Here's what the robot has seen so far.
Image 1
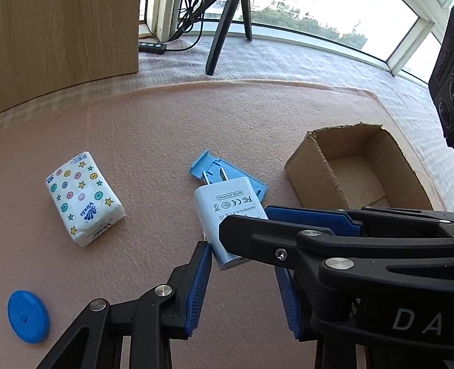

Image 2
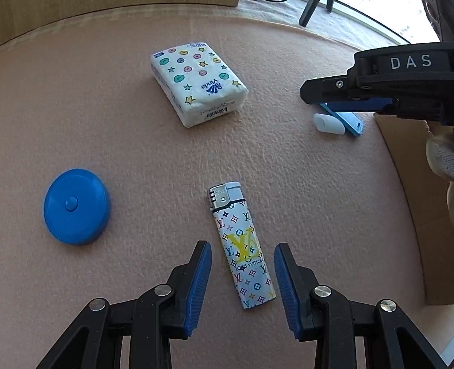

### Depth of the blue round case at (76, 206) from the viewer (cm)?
11.8 centimetres, roughly.

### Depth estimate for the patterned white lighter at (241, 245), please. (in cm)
Its depth is about 13.3 centimetres.

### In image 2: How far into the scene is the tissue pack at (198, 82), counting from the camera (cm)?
15.1 centimetres, roughly.

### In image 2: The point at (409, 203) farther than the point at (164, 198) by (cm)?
4.4 centimetres, approximately.

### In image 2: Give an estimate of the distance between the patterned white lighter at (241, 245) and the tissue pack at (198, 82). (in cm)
The distance is about 11.6 centimetres.

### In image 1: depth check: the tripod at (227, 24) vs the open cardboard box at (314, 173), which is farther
The tripod is the farther one.

